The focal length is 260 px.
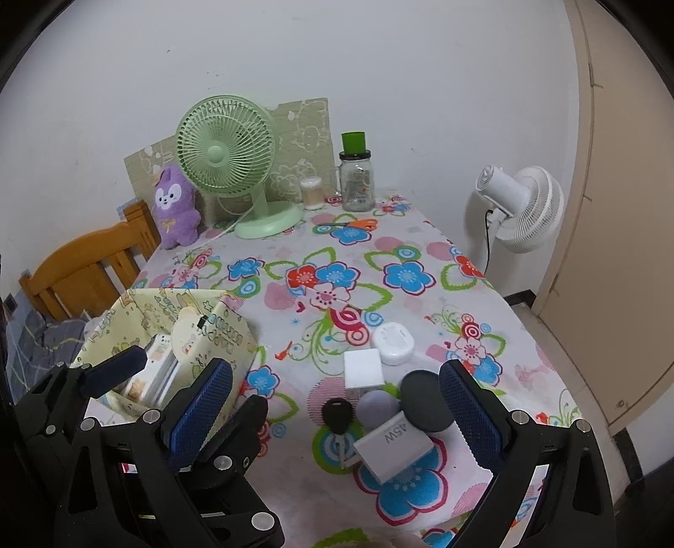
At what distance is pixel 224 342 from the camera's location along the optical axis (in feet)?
0.784

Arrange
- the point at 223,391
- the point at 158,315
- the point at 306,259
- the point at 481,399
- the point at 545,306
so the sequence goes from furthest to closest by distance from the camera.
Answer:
the point at 545,306, the point at 306,259, the point at 158,315, the point at 223,391, the point at 481,399

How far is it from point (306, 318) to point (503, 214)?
663 millimetres

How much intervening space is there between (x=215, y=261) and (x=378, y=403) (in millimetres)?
433

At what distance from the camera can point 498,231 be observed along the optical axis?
2.199ft

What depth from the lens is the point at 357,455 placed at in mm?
199

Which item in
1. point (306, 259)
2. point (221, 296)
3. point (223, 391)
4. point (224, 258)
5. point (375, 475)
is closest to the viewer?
point (223, 391)

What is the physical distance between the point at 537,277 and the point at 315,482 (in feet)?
4.690

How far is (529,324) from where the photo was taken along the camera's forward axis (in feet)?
3.630

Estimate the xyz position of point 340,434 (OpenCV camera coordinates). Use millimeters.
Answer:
(5, 140, 221)

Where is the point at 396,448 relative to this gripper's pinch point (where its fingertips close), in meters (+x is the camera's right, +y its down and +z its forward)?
(0.050, 0.096, 0.054)

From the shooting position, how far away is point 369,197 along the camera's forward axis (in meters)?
0.575

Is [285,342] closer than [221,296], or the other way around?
[221,296]

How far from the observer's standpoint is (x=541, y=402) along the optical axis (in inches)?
7.81

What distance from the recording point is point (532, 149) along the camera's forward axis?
64.9cm

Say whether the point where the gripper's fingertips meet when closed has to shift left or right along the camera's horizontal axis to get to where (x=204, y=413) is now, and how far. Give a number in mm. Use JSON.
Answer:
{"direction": "left", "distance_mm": 50}

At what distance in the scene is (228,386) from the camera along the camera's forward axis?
10.5 cm

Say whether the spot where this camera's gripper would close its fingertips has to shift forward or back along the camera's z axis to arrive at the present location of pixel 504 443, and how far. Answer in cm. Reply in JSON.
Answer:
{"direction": "back", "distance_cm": 7.5}

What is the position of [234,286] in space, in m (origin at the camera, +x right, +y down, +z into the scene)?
(-0.174, -0.004, 0.425)

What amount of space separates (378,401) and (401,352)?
0.216 feet

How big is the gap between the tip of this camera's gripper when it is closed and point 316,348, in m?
0.183

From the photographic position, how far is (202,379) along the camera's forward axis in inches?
3.51

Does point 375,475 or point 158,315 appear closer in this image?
point 375,475

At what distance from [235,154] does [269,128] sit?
0.254 feet

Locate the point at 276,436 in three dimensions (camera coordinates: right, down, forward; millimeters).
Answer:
(-58, 147, 225)

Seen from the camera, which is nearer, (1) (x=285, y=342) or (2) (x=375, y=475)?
(2) (x=375, y=475)

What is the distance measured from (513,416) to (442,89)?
0.801 metres
